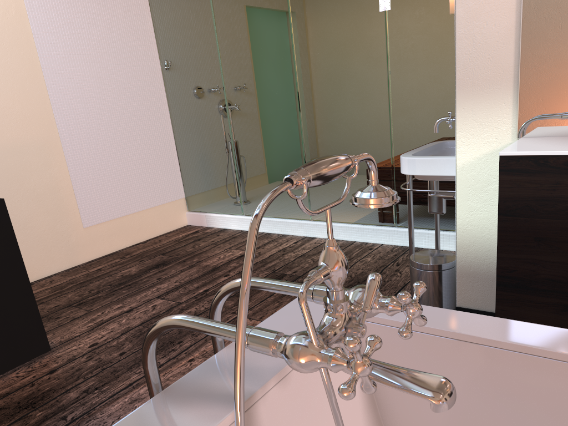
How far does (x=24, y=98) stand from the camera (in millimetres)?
3286

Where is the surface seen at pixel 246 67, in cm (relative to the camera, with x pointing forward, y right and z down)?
(372, -28, -125)

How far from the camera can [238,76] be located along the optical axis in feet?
12.4

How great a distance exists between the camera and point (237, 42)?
12.1ft

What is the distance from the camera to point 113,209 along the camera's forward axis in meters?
3.92

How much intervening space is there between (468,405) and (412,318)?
0.38 metres

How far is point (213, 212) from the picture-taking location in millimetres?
4396

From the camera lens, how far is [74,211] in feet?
12.0

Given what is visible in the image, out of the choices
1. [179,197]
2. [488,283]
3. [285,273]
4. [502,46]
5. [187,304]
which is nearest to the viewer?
[502,46]

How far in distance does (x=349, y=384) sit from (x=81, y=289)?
302 cm

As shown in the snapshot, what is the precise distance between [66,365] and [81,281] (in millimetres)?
1186

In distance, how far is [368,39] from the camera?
3.13m

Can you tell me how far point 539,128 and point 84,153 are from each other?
307 centimetres

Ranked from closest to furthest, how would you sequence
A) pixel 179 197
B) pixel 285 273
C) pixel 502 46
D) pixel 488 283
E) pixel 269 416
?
pixel 269 416 < pixel 502 46 < pixel 488 283 < pixel 285 273 < pixel 179 197

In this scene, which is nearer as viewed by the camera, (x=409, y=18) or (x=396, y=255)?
(x=409, y=18)

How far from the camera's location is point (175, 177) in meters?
4.42

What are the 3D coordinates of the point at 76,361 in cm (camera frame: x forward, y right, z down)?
(228, -96, 60)

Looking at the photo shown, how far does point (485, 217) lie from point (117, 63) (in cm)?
309

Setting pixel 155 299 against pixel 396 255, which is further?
pixel 396 255

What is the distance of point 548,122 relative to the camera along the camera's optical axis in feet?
5.82

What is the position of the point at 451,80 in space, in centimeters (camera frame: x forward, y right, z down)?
(292, 100, -90)

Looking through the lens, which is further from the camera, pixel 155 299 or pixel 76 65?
pixel 76 65

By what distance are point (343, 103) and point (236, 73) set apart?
0.94 meters
